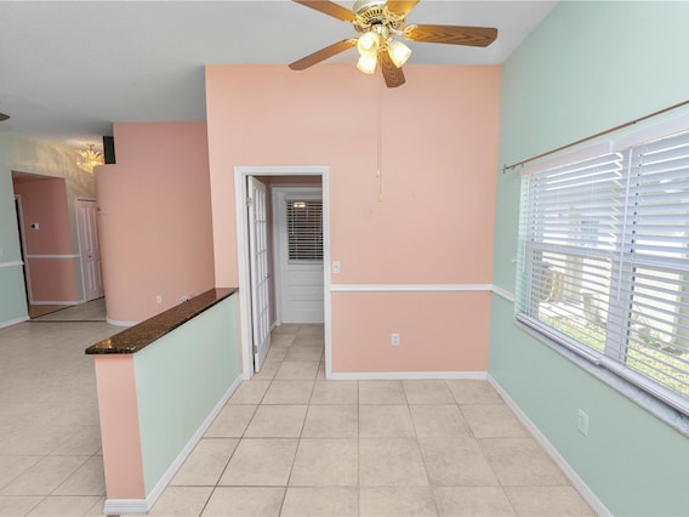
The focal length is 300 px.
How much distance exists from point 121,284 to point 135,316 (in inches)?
19.6

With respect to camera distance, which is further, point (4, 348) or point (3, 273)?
point (3, 273)

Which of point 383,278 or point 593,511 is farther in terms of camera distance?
point 383,278

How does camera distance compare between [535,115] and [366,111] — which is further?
[366,111]

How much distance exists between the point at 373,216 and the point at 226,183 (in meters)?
1.36

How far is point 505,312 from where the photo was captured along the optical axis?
255 cm

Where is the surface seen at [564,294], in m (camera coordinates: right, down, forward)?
(1.40, 0.22, 1.84)

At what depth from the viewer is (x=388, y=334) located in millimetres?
2898

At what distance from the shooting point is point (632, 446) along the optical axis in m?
1.33

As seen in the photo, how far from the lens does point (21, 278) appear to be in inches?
194

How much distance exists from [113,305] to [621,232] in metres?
5.82

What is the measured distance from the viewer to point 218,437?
2.21 metres

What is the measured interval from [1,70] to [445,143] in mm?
4006

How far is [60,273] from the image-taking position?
5745 mm

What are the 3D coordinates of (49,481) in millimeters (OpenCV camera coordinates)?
(-1741, 1318, 1888)

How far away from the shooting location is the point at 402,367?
9.59 ft

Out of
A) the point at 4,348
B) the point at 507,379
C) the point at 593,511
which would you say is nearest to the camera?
the point at 593,511

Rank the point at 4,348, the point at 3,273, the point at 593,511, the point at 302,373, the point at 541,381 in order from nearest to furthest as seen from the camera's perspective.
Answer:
1. the point at 593,511
2. the point at 541,381
3. the point at 302,373
4. the point at 4,348
5. the point at 3,273

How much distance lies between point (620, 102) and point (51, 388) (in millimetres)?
4755

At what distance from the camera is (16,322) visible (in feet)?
15.8

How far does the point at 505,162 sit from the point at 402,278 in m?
1.34

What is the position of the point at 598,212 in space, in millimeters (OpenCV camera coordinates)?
(1361, -244, 1549)

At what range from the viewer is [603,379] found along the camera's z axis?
147 cm
